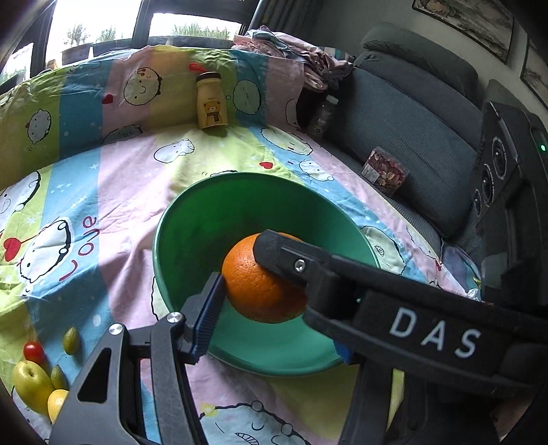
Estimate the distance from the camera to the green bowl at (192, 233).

Its depth is about 7.4 inches.

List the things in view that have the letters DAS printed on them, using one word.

Gripper

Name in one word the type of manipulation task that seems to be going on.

Pick-and-place

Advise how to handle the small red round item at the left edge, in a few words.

Grip gently to avoid squashing

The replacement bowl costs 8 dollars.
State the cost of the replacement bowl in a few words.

8 dollars

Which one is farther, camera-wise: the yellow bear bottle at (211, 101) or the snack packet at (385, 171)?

My answer is the snack packet.

